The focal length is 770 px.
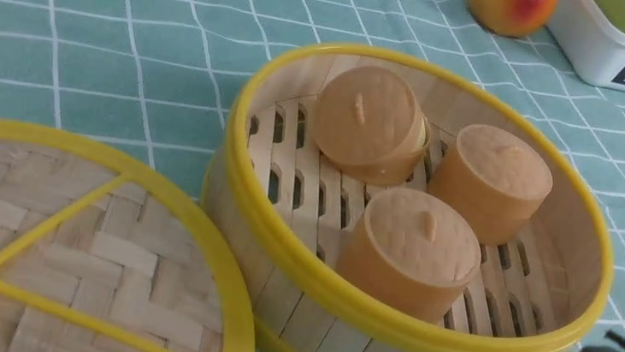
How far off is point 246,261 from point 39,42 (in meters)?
0.205

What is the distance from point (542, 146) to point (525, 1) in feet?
0.855

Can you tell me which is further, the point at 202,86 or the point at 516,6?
the point at 516,6

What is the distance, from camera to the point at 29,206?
328 mm

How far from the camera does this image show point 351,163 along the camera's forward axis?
426 millimetres

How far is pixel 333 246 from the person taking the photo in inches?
15.49

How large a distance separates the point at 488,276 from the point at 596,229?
64 mm

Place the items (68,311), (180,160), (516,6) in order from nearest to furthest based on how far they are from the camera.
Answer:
(68,311) < (180,160) < (516,6)

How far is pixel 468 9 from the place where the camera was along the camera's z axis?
0.720 meters

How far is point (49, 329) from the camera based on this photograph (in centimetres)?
28.8

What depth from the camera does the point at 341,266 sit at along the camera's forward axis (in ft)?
1.208

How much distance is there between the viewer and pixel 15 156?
35.1 cm

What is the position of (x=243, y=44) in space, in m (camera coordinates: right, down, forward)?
(-0.048, -0.090, 0.539)

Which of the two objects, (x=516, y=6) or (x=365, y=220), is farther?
(x=516, y=6)

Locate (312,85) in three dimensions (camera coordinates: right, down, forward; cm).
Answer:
(0.0, -5.5, 47.2)

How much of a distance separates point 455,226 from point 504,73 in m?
0.316

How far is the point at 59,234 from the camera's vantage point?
1.054 ft

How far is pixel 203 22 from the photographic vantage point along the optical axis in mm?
541

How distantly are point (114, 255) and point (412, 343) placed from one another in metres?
0.131

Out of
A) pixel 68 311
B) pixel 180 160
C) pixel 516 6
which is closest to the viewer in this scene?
pixel 68 311

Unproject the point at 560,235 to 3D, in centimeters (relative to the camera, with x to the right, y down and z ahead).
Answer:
(14.5, 3.4, 44.8)

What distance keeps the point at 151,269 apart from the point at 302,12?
0.325 metres
